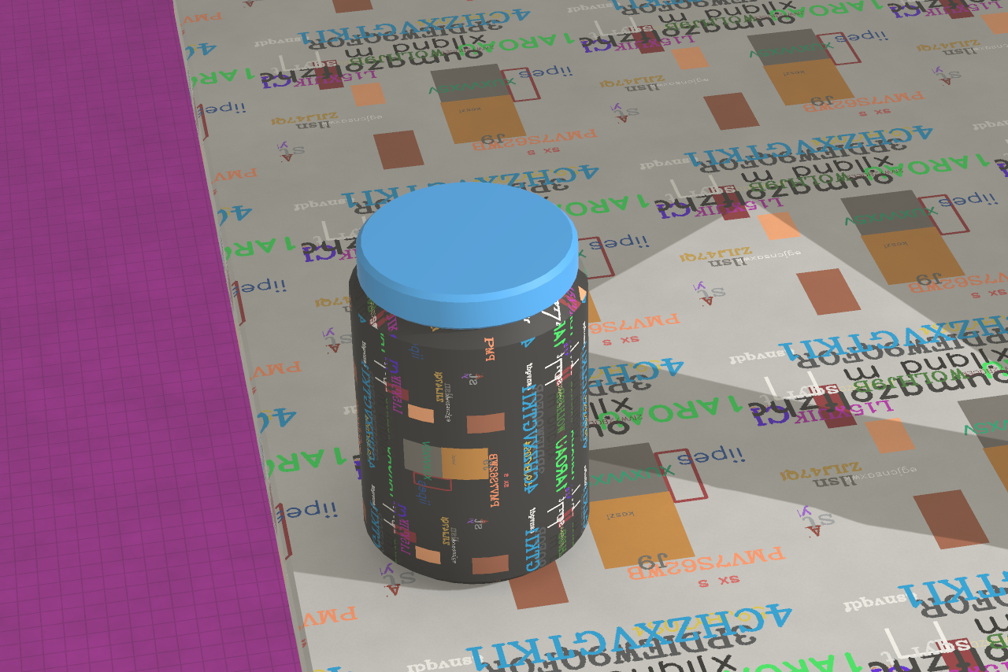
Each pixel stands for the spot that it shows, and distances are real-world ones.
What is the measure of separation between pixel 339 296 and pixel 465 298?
251mm

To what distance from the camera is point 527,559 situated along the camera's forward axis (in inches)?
39.64

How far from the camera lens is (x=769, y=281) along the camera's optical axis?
1.186 metres

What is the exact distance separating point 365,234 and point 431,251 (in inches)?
1.08

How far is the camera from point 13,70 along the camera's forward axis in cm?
327.9

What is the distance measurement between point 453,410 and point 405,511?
57 millimetres

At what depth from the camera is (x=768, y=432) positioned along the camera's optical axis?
109.2 centimetres

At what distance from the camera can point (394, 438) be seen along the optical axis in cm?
98.2

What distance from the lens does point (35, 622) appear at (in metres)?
2.407

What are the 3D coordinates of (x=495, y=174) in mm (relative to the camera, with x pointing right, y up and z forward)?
(-4, 78, 1269)

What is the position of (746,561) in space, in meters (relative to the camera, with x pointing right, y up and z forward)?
(0.094, -0.087, 1.023)

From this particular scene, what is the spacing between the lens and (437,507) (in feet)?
3.247

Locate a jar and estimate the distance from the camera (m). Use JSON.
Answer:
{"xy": [472, 381], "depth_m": 0.954}

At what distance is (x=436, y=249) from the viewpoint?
3.167ft

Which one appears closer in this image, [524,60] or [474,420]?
[474,420]

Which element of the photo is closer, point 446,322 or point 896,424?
point 446,322

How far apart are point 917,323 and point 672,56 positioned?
0.266 meters

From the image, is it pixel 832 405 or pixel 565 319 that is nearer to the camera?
pixel 565 319
